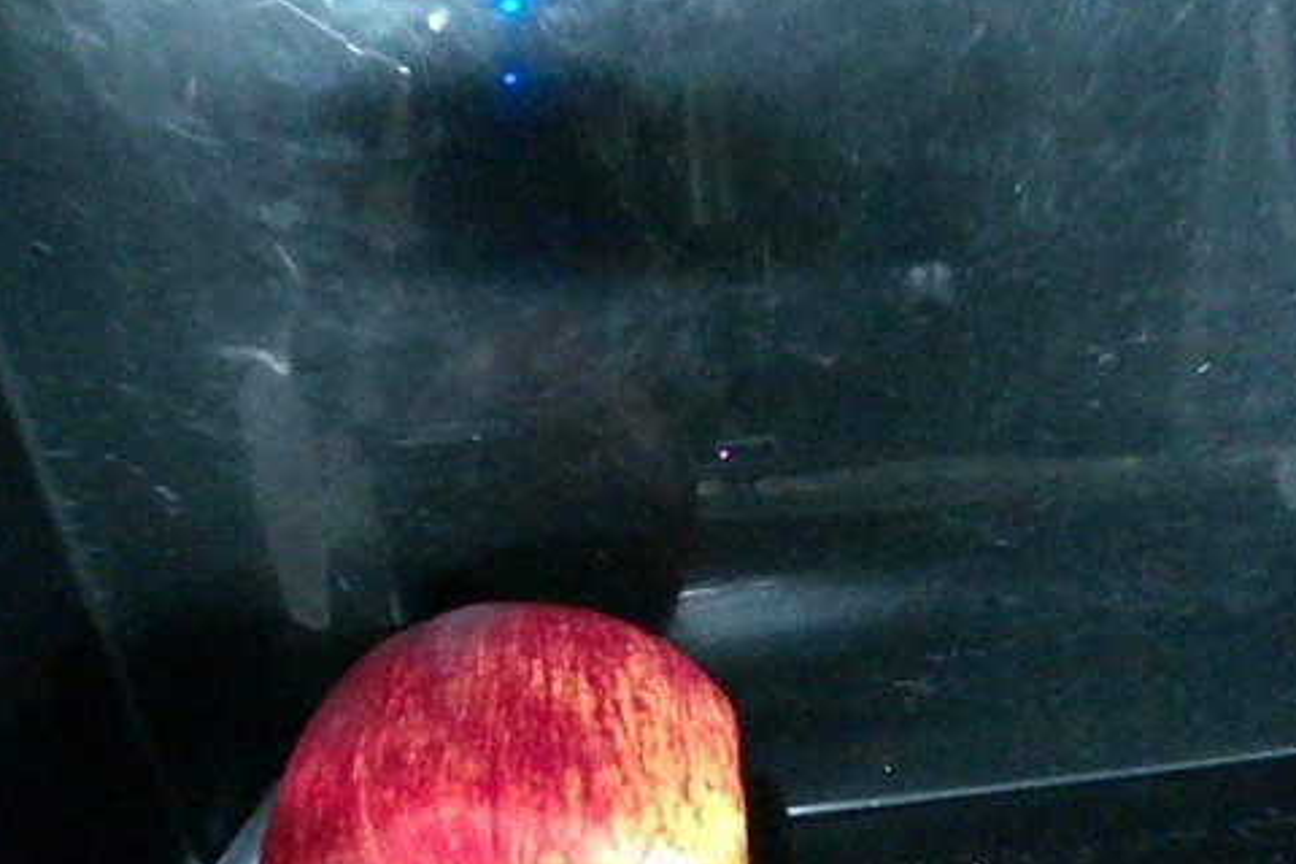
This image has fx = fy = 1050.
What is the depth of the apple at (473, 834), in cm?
13.3
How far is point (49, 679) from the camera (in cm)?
18.9
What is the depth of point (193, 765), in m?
0.198
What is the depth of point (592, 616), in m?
0.163
